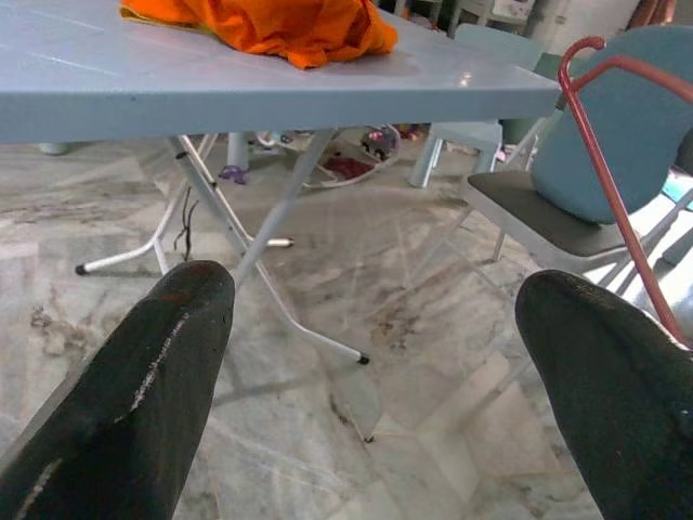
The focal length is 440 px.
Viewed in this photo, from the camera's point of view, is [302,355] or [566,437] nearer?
[566,437]

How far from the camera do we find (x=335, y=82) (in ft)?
1.48

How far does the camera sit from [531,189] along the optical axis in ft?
3.65

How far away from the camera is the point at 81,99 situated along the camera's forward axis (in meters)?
0.35

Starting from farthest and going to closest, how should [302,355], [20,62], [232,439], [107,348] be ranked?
[302,355]
[232,439]
[20,62]
[107,348]

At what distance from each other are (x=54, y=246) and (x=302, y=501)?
3.116 feet

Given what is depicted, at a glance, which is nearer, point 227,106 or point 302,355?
point 227,106

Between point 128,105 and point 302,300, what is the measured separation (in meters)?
0.87

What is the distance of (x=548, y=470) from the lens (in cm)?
96.6

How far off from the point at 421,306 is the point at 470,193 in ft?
1.23

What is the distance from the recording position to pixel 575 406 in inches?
3.17

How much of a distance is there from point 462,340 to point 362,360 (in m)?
0.32

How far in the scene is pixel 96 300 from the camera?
3.554 ft

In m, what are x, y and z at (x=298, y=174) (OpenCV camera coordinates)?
(-0.086, -0.135, 0.712)

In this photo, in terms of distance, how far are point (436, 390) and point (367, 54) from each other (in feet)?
2.58

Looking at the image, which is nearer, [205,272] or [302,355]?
[205,272]

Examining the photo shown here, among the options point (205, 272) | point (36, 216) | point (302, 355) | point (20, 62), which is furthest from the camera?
point (36, 216)

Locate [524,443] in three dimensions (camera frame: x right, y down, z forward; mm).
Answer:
(395, 423, 1006)

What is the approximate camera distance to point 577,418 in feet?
0.26

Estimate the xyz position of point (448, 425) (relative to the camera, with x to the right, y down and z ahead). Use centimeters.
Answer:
(22.0, 37.8, 99.8)

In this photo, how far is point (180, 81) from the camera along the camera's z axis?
393 millimetres

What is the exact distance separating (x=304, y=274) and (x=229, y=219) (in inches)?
21.71

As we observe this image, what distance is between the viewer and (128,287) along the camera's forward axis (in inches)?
44.58
